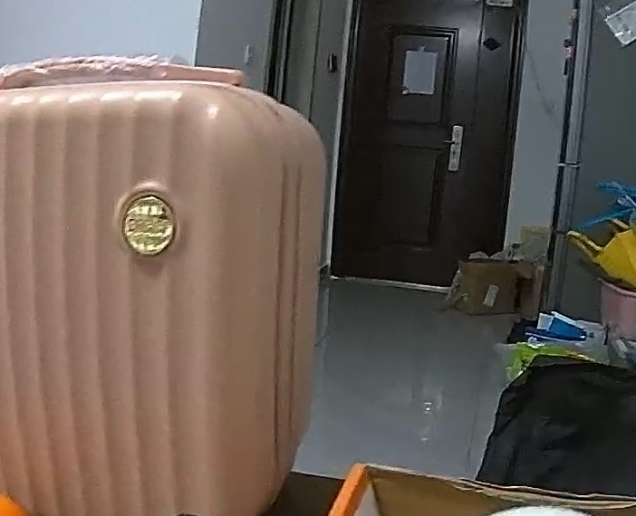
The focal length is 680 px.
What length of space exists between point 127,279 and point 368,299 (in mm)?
3954

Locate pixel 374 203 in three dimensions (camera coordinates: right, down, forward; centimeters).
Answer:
(38.0, -37.5, 461.5)

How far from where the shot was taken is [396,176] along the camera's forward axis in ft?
14.951

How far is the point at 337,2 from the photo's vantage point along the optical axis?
13.805 feet

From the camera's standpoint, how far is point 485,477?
931mm

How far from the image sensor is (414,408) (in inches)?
100.41

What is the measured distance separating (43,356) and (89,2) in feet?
8.697

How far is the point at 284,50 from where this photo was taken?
3.672 metres

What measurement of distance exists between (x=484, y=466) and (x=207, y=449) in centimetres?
75.3

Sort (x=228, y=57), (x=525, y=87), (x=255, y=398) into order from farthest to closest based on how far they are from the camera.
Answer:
(x=525, y=87), (x=228, y=57), (x=255, y=398)

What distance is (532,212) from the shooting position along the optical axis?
4.371 m

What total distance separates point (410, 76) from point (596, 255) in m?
2.416

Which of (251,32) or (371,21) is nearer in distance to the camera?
(251,32)

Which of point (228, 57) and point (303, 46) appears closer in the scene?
point (228, 57)

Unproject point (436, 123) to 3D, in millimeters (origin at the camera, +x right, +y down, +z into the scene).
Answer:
(768, -911, 4444)

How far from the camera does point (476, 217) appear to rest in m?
4.477

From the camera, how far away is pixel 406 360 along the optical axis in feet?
10.213

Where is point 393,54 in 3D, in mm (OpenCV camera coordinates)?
(474, -1386, 4444)

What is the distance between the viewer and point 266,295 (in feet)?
1.004

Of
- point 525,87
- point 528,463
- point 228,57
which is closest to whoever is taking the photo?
point 528,463

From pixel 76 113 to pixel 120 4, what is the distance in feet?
8.358

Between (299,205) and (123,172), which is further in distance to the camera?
(299,205)

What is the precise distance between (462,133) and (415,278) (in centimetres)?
104.5
